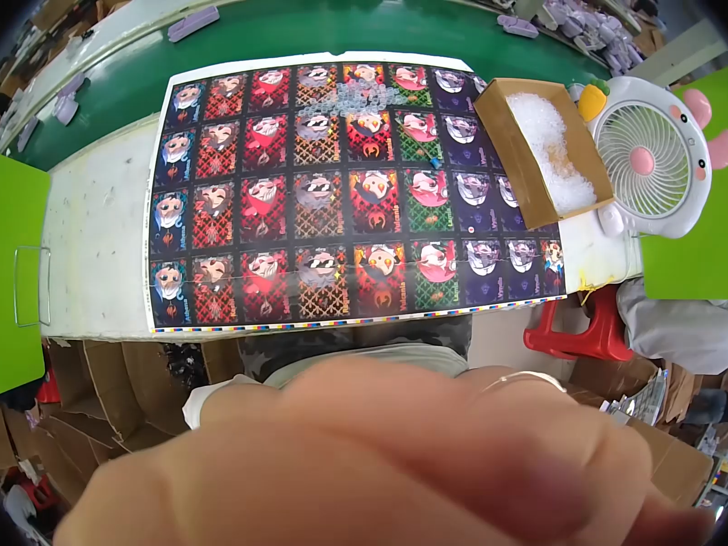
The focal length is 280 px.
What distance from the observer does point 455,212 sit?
331mm

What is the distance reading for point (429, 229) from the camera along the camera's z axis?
324 millimetres

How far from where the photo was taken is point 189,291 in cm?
29.4

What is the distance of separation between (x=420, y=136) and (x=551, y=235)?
0.235 m

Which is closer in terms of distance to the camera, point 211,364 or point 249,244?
point 249,244

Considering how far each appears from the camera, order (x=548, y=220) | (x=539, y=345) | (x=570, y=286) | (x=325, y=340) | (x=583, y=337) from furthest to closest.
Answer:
(x=539, y=345)
(x=583, y=337)
(x=325, y=340)
(x=570, y=286)
(x=548, y=220)

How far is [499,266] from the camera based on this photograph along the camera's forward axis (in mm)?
330

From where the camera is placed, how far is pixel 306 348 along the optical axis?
0.432 metres

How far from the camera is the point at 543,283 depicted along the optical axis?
0.338m

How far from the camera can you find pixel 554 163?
1.132ft

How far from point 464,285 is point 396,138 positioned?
8.02 inches

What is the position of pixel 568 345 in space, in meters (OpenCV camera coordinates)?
(0.816, 0.285, 0.867)

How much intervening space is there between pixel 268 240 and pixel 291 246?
29 mm

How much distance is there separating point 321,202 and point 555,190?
0.313m

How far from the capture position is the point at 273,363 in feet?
1.375

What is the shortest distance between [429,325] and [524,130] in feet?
1.127

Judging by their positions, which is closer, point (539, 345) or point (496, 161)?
point (496, 161)

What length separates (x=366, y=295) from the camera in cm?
31.6

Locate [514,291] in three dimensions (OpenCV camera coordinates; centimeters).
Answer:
(20.0, 2.3, 33.4)

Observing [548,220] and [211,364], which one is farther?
[211,364]

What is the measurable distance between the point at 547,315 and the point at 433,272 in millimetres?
948

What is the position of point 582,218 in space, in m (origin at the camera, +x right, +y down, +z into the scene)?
(0.355, -0.091, 0.347)

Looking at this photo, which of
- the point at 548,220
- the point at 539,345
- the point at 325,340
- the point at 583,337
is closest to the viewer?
the point at 548,220
